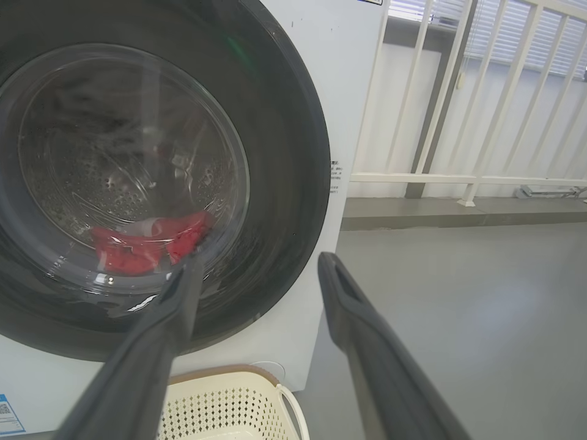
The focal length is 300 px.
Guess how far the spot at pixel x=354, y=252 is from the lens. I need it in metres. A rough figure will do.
about 1.21 m
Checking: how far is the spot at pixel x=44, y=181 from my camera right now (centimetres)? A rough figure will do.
about 36 cm
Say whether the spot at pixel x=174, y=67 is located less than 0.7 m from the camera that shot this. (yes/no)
yes
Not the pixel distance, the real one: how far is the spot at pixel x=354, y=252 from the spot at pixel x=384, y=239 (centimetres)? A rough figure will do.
about 20 cm
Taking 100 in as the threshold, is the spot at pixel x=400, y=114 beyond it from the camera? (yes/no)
no
